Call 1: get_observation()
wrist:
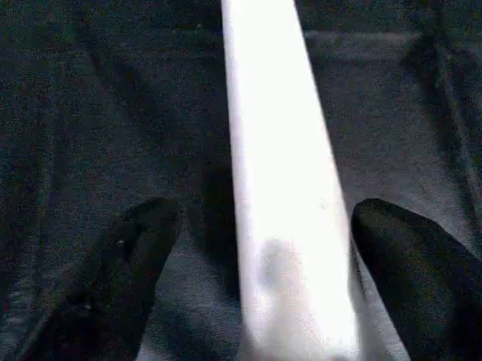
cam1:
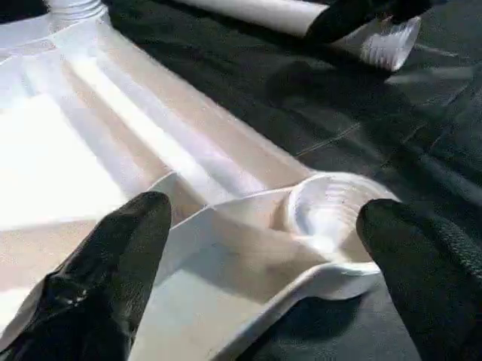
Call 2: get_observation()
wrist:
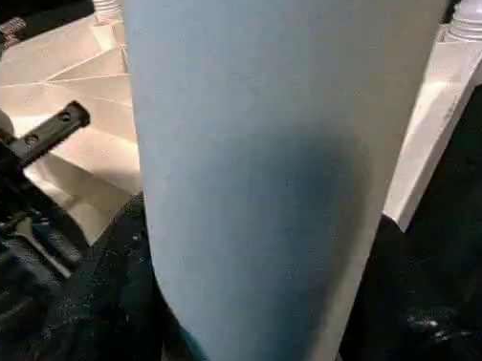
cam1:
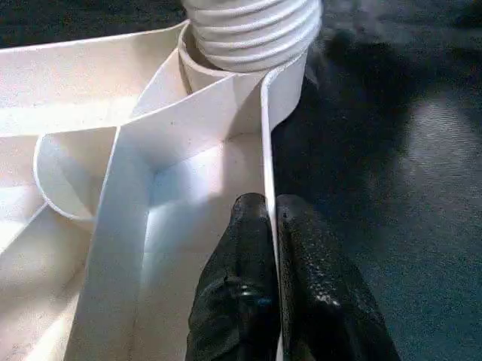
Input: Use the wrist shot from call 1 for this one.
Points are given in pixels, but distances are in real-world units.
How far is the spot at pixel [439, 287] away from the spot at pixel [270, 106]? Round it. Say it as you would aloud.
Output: Six centimetres.
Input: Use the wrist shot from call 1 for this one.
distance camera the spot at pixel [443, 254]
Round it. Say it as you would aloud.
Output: Six centimetres.
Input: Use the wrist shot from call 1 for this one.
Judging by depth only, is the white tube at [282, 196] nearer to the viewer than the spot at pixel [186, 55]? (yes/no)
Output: Yes.
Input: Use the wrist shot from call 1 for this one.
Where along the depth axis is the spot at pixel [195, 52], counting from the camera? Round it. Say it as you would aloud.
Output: Seventeen centimetres.
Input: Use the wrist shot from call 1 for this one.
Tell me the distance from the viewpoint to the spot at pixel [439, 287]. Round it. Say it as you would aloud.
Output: Six centimetres.
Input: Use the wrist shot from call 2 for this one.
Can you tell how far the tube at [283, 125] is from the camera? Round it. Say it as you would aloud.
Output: Five centimetres.
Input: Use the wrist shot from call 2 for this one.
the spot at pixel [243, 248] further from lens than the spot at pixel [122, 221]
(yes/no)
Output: No.
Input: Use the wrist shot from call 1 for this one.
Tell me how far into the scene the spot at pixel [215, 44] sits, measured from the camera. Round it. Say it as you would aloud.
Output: Seventeen centimetres.
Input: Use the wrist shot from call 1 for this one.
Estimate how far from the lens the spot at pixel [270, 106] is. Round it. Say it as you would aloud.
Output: Nine centimetres.
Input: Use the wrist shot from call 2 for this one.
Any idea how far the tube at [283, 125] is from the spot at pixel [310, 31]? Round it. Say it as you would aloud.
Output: One centimetre.
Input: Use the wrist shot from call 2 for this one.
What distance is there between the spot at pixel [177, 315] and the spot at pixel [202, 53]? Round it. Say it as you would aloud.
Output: Five centimetres.
